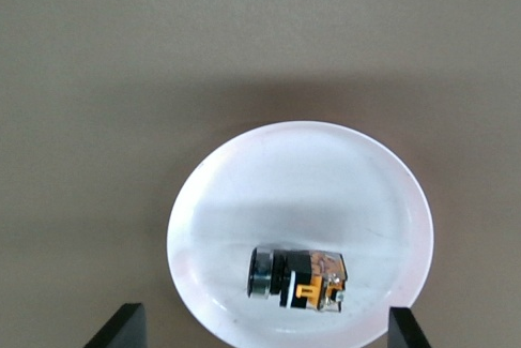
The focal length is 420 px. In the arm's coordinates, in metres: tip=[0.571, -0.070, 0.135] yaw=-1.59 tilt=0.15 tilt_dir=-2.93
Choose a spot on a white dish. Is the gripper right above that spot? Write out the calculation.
White dish: pixel (296, 184)
Spot straight below the gripper: (274, 201)
Error right in the image ~ 0.016 m
Error up in the image ~ 0.011 m
Image right, in the arm's axes = (cos(yaw), sin(yaw)) = (cos(-1.59), sin(-1.59)) = (-0.019, -1.000)
Image up, in the arm's axes = (-sin(yaw), cos(yaw)) = (1.000, -0.019)
Move = error right * image right + error up * image up = 0.016 * (-0.019, -1.000) + 0.011 * (1.000, -0.019) = (0.011, -0.016) m
Target = tip + move = (0.571, -0.070) + (0.011, -0.016) = (0.582, -0.086) m
Distance to move = sqrt(0.011**2 + (-0.016)**2) = 0.019 m
Lined up (within 0.02 m)? 0.019 < 0.02, so yes
